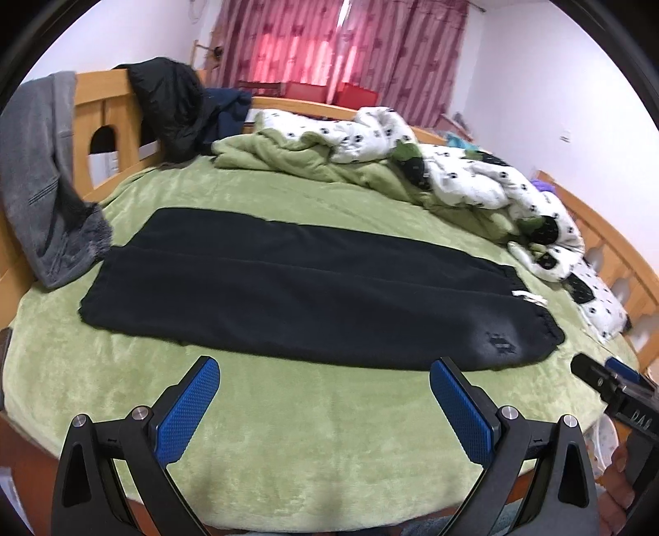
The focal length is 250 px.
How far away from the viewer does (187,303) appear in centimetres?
30.6

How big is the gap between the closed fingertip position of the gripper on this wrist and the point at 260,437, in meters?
0.16

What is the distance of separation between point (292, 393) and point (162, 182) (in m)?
0.73

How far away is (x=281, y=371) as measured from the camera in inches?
11.03

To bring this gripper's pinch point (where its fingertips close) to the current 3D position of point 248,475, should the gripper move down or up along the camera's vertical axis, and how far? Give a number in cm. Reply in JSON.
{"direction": "down", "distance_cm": 14.4}

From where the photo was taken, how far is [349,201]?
2.341 feet

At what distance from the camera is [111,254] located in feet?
1.02

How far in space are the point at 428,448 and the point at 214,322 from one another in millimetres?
305

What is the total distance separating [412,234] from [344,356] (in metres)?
0.45

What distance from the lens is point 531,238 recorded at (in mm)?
711

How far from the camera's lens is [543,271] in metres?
0.66

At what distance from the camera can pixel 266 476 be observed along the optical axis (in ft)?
0.61

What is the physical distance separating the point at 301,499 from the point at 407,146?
0.94m

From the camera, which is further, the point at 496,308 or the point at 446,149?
the point at 446,149

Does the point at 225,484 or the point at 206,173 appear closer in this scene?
the point at 225,484

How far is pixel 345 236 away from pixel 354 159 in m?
0.40

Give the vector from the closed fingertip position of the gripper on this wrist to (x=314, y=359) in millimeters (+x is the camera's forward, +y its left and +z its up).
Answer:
(168, 14, -54)

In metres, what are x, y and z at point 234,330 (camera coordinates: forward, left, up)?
(0.298, 0.113, -0.055)

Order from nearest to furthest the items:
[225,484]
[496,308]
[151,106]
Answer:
[225,484] → [496,308] → [151,106]

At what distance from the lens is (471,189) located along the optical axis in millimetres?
680

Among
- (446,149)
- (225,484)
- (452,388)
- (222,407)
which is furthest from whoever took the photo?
(446,149)

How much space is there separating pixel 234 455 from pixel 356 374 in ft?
0.56

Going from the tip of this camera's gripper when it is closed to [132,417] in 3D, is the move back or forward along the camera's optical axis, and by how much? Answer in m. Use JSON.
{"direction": "back", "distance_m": 0.072}

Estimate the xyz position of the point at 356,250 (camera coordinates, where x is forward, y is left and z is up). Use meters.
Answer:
(0.503, -0.061, 0.071)

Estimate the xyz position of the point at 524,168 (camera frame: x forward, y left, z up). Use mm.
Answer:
(1252, -1428, 845)

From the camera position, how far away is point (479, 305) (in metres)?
0.41
